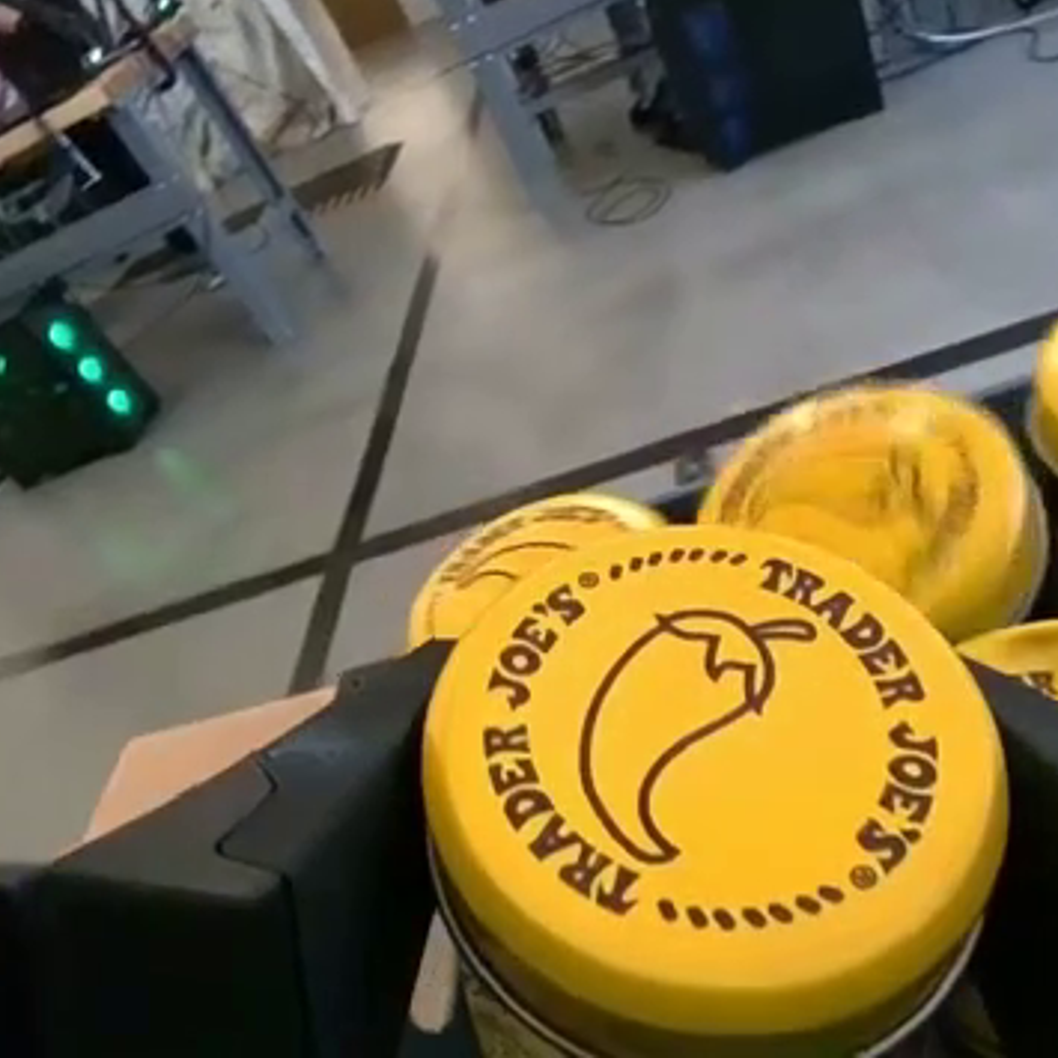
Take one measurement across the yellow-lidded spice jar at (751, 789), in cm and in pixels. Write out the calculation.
Physical size ≈ 4.6 cm
Opposite edges: (424, 789), (1005, 789)
Apparent size = 1005 - 424 = 581 px
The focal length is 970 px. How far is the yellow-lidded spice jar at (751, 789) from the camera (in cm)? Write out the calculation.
Distance from the camera = focal length × physical size / apparent size = 970 × 4.6 / 581 = 7.7 cm
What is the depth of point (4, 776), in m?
1.79
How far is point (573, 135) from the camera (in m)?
3.09
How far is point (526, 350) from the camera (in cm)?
219.9
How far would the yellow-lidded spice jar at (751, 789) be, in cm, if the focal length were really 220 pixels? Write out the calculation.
Distance from the camera = focal length × physical size / apparent size = 220 × 4.6 / 581 = 1.7 cm
